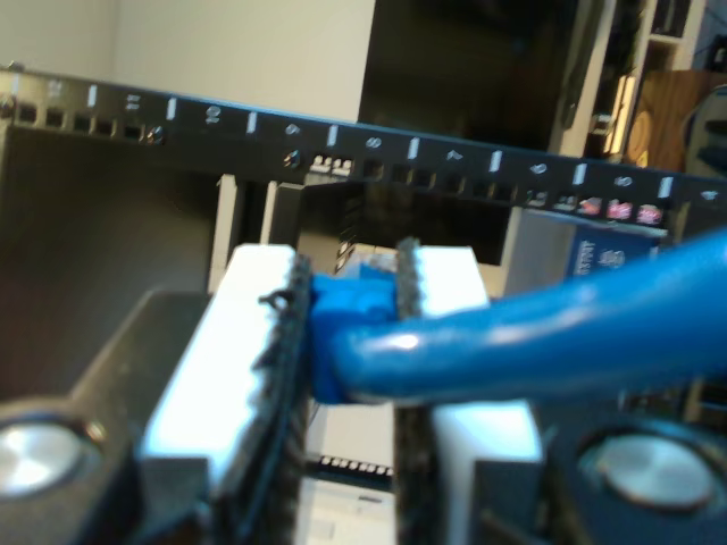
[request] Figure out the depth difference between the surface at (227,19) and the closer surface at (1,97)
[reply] 1.35 m
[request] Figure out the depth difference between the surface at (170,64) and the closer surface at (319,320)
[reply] 1.65 m
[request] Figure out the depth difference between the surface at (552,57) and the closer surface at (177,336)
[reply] 1.76 m
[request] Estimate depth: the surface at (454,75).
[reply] 1.85 m
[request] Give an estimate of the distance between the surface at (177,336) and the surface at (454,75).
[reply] 1.86 m
